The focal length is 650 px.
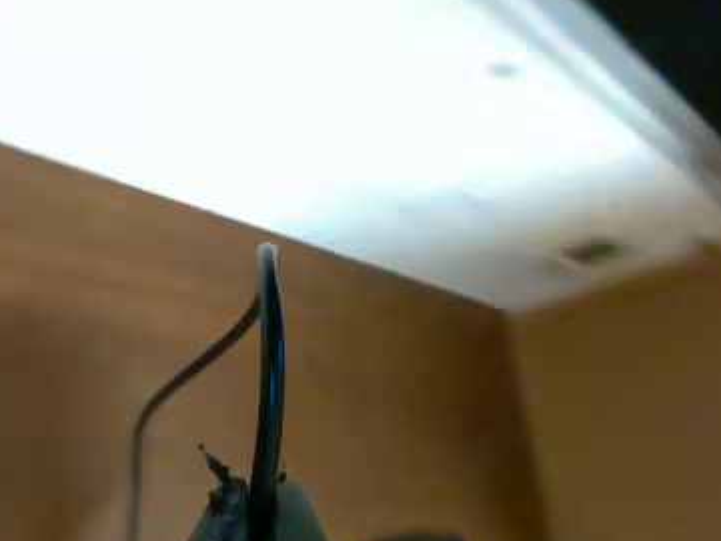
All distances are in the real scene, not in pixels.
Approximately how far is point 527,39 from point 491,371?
0.620 metres

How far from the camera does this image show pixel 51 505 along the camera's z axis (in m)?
0.477

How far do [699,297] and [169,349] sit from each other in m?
0.722

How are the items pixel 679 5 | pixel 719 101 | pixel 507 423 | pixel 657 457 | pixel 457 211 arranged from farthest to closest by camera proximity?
pixel 507 423 > pixel 657 457 > pixel 457 211 > pixel 719 101 > pixel 679 5

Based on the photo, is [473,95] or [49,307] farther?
[473,95]

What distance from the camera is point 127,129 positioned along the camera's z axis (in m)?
0.558

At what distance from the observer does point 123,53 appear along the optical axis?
18.67 inches

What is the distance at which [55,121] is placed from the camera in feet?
1.754

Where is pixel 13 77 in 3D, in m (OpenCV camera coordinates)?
(-0.271, -0.151, 0.478)

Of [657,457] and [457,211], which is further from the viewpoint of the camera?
[657,457]

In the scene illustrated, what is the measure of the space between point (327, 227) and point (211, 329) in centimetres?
20.3

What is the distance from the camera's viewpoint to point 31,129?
53.8 centimetres

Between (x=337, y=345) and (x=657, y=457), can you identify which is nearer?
(x=337, y=345)

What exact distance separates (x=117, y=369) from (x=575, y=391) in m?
0.730

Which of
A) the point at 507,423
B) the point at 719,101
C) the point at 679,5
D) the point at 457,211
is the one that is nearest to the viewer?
the point at 679,5

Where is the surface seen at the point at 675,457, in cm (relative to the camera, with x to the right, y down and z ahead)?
(41.6, 25.1, 92.3)

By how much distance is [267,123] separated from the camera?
58.0cm

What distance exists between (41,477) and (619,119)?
23.50 inches

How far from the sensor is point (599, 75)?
0.576 m

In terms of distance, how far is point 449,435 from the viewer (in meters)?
0.904

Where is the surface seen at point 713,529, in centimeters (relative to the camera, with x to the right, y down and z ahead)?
(44.1, 32.8, 87.4)

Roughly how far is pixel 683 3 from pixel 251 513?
604 mm

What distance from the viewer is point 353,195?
2.358ft
